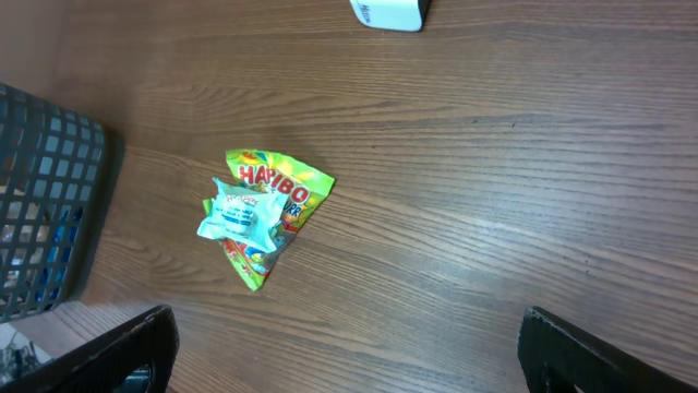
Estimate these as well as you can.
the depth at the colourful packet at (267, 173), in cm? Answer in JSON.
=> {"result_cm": 44.9}
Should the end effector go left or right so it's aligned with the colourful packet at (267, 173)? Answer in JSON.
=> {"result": "left"}
